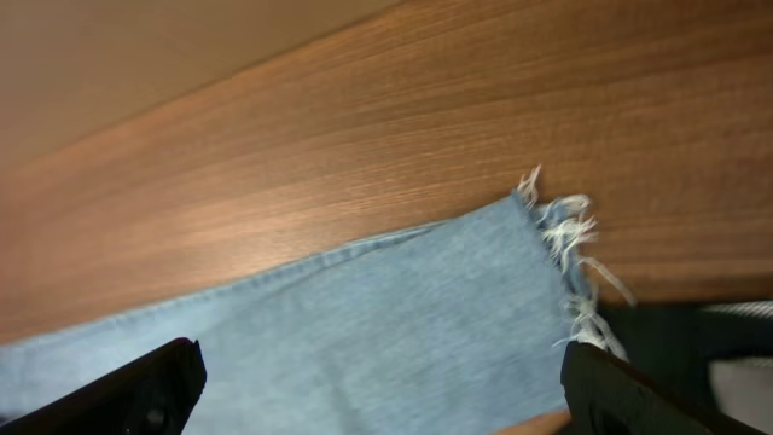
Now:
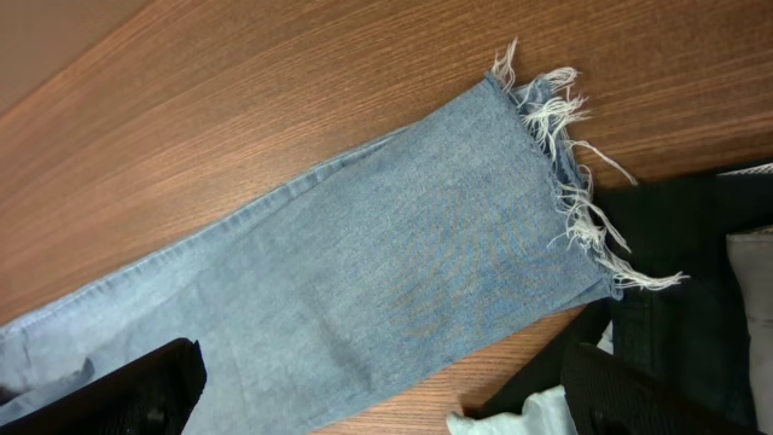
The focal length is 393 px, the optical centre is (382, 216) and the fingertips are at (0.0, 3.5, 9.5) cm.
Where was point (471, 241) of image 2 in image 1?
[484, 332]
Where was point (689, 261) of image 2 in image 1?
[677, 381]
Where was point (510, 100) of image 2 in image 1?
[530, 216]
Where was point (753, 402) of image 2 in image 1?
out of view
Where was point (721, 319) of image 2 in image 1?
out of view
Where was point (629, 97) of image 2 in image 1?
[631, 228]
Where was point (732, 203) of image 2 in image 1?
[714, 334]
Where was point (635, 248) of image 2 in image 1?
[632, 361]
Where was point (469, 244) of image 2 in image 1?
[482, 335]
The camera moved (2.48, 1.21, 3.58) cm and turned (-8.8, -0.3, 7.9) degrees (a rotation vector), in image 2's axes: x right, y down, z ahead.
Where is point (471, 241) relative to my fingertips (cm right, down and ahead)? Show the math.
Same point in image 1: (484, 332)
Lens distortion: small
With the camera's turn undone = (484, 332) rotated by (8.8, 0.3, -7.9) degrees = (494, 254)
Parallax in x = 494 − 471 = 23 px
Pixels from centre = 494 − 382 = 112 px
Depth = (focal length × move right − pixels from centre × move ahead) / parallax = (393 × 2.48 − 112 × 3.58) / 23 = (974.64 − 400.96) / 23 = 573.68 / 23 = 24.9 cm
Right of the camera = (x − centre x) × depth / focal length = (471 − 382) × 24.9 / 393 = 5.6 cm
Down from the camera = (y − centre y) × depth / focal length = (241 − 216) × 24.9 / 393 = 1.6 cm
From the fingertips = (right, down, depth) − fingertips = (5.6, 1.6, 24.9) − (0.0, 3.5, 9.5) = (5.6, -1.9, 15.4) cm
Would closing now pinch that exact spot? no
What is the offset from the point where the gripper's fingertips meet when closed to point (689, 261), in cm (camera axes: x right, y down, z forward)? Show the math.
Same point in image 1: (677, 381)
Lens distortion: small
With the camera's turn undone = (677, 381) rotated by (8.8, 0.3, -7.9) degrees = (683, 275)
Parallax in y = 275 − 261 = 14 px
Pixels from centre = 275 − 216 = 59 px
Depth = (focal length × move down − pixels from centre × move ahead) / parallax = (393 × 1.21 − 59 × 3.58) / 14 = (475.53 − 211.22) / 14 = 264.31 / 14 = 18.9 cm
Right of the camera = (x − centre x) × depth / focal length = (689 − 382) × 18.9 / 393 = 14.8 cm
Down from the camera = (y − centre y) × depth / focal length = (261 − 216) × 18.9 / 393 = 2.2 cm
From the fingertips = (right, down, depth) − fingertips = (14.8, 2.2, 18.9) − (0.0, 3.5, 9.5) = (14.8, -1.3, 9.4) cm
Would closing now pinch that exact spot? no
